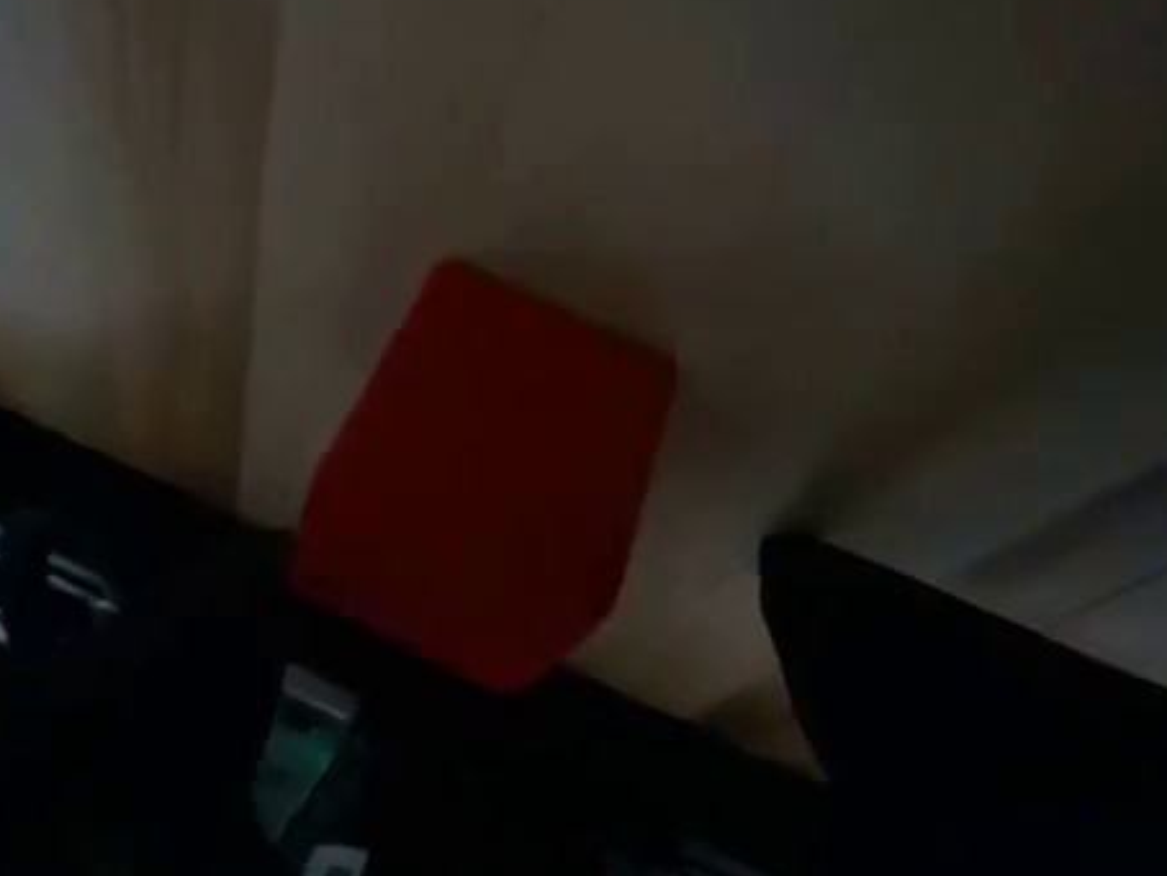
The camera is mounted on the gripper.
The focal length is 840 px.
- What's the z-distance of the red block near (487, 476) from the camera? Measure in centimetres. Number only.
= 7.9
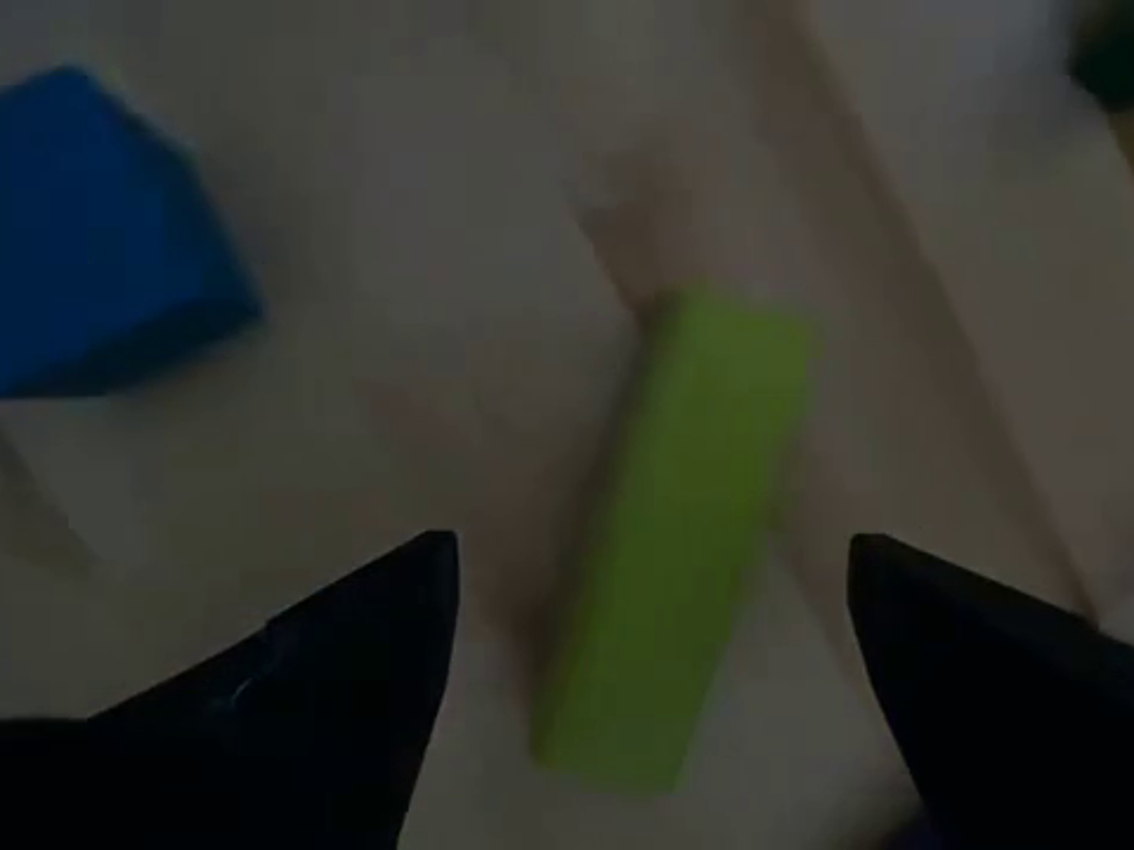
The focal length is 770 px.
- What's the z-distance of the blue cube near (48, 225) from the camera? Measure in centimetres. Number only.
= 8.5
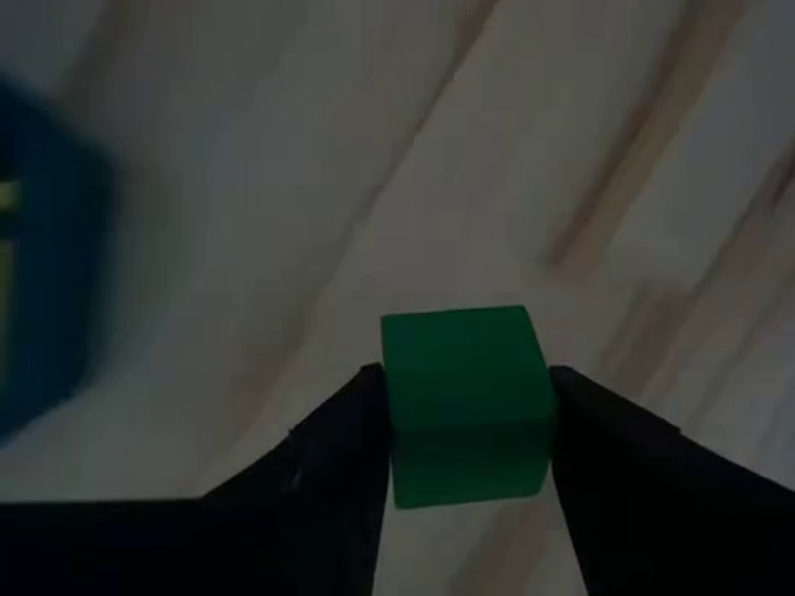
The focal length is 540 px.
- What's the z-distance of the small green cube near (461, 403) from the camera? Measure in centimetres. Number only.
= 9.4
